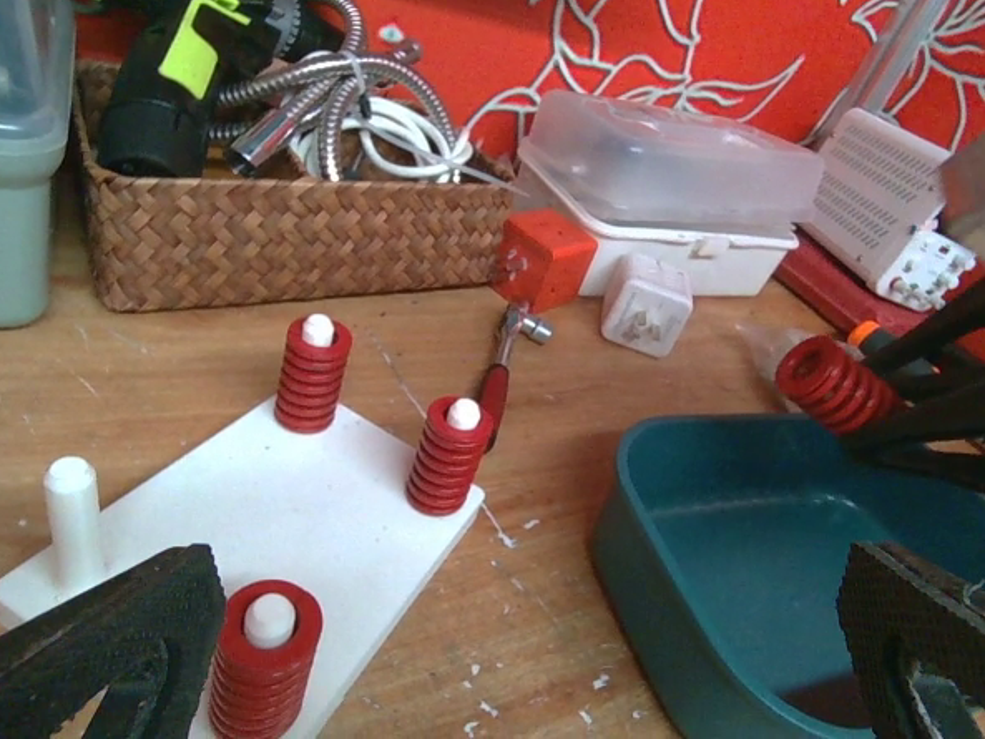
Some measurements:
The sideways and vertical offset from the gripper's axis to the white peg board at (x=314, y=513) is 95 mm to the left and 117 mm down.
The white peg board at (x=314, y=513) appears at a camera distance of 285 mm.
